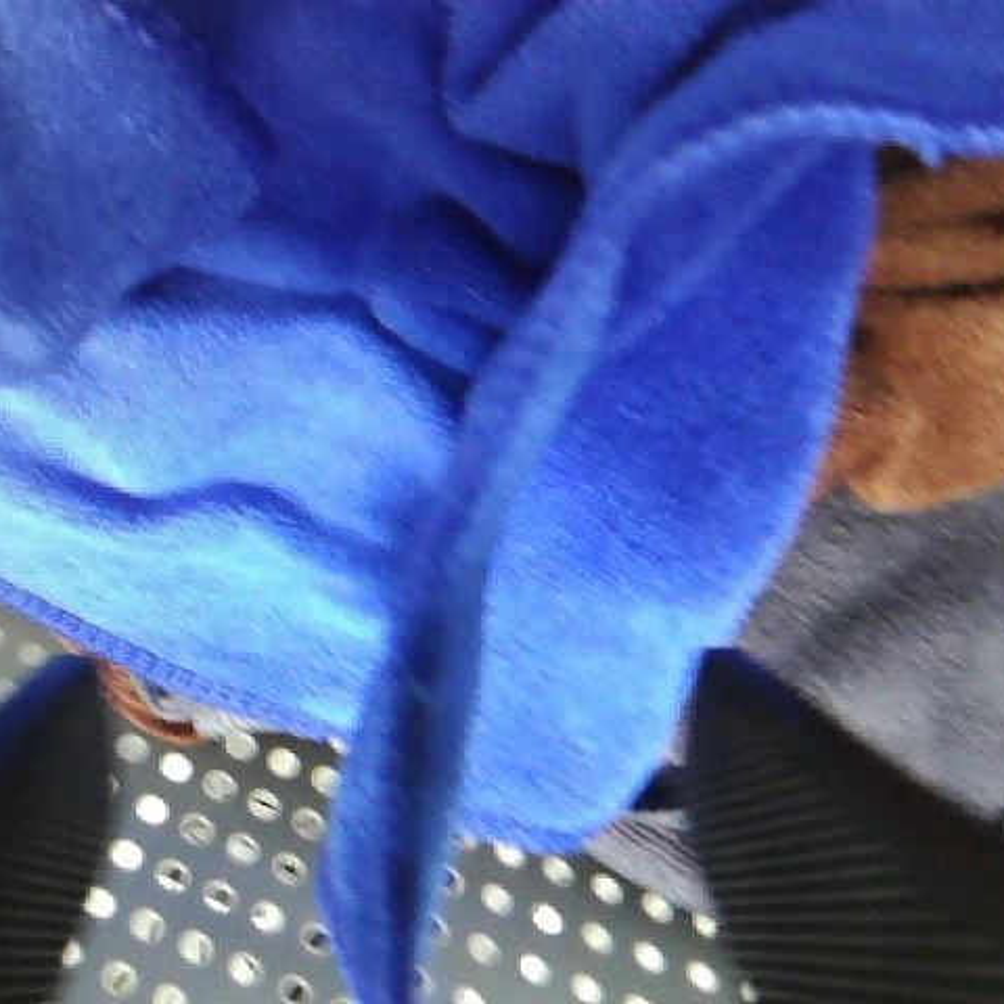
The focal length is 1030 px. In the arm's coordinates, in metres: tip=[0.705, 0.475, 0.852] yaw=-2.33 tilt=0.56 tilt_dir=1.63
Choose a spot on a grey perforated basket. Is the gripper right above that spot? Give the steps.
Grey perforated basket: at (212, 881)
Spot straight below the gripper: (482, 540)
Error right in the image ≈ -0.042 m
Error up in the image ≈ -0.100 m
Image right, in the arm's axes = (cos(yaw), sin(yaw)) = (cos(-2.33), sin(-2.33)) = (-0.688, -0.725)
Image up, in the arm's axes = (-sin(yaw), cos(yaw)) = (0.725, -0.688)
Move = error right · image right + error up · image up = -0.042 · (-0.688, -0.725) + (-0.100) · (0.725, -0.688) = (-0.044, 0.099) m
New position = tip + move = (0.705, 0.475) + (-0.044, 0.099) = (0.661, 0.574) m
Distance to move = √((-0.044)² + 0.099²) = 0.108 m
Lined up (within 0.02 m)? 0.108 ≥ 0.02, so no
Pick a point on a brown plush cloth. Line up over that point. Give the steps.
Brown plush cloth: at (952, 356)
Spot straight below the gripper: (482, 540)
Error right in the image ≈ 0.050 m
Error up in the image ≈ 0.023 m
Image right, in the arm's axes = (cos(yaw), sin(yaw)) = (cos(-2.33), sin(-2.33)) = (-0.688, -0.725)
Image up, in the arm's axes = (-sin(yaw), cos(yaw)) = (0.725, -0.688)
Move = error right · image right + error up · image up = 0.050 · (-0.688, -0.725) + 0.023 · (0.725, -0.688) = (-0.018, -0.052) m
New position = tip + move = (0.705, 0.475) + (-0.018, -0.052) = (0.687, 0.423) m
Distance to move = √((-0.018)² + (-0.052)²) = 0.055 m
Lined up before the move (within 0.02 m)? 0.055 ≥ 0.02, so no
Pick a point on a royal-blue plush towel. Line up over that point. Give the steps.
Royal-blue plush towel: at (358, 419)
Spot straight below the gripper: (482, 540)
Error right in the image ≈ -0.028 m
Error up in the image ≈ -0.004 m
Image right, in the arm's axes = (cos(yaw), sin(yaw)) = (cos(-2.33), sin(-2.33)) = (-0.688, -0.725)
Image up, in the arm's axes = (-sin(yaw), cos(yaw)) = (0.725, -0.688)
Move = error right · image right + error up · image up = -0.028 · (-0.688, -0.725) + (-0.004) · (0.725, -0.688) = (0.016, 0.023) m
New position = tip + move = (0.705, 0.475) + (0.016, 0.023) = (0.721, 0.498) m
Distance to move = √(0.016² + 0.023²) = 0.028 m
Lined up before the move (within 0.02 m)? 0.028 ≥ 0.02, so no
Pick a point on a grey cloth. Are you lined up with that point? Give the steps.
Grey cloth: at (900, 630)
Spot straight below the gripper: (482, 540)
Error right in the image ≈ 0.058 m
Error up in the image ≈ -0.016 m
Image right, in the arm's axes = (cos(yaw), sin(yaw)) = (cos(-2.33), sin(-2.33)) = (-0.688, -0.725)
Image up, in the arm's axes = (-sin(yaw), cos(yaw)) = (0.725, -0.688)
Move = error right · image right + error up · image up = 0.058 · (-0.688, -0.725) + (-0.016) · (0.725, -0.688) = (-0.052, -0.031) m
New position = tip + move = (0.705, 0.475) + (-0.052, -0.031) = (0.653, 0.444) m
Distance to move = √((-0.052)² + (-0.031)²) = 0.061 m
Lined up (within 0.02 m)? 0.061 ≥ 0.02, so no
